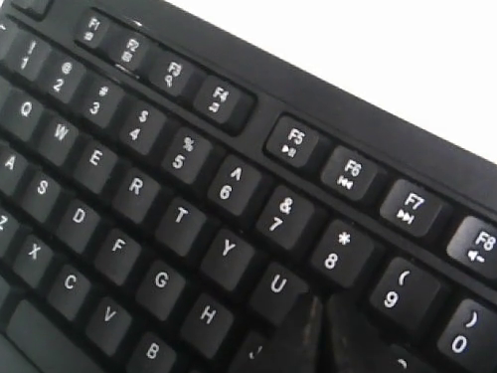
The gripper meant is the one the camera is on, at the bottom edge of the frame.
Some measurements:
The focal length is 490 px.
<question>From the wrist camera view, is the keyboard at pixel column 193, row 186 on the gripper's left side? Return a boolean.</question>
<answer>True</answer>
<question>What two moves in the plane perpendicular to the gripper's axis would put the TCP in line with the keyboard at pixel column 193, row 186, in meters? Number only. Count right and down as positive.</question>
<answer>[-0.038, -0.031]</answer>
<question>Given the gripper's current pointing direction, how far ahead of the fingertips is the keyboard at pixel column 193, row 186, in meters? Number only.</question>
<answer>0.041</answer>
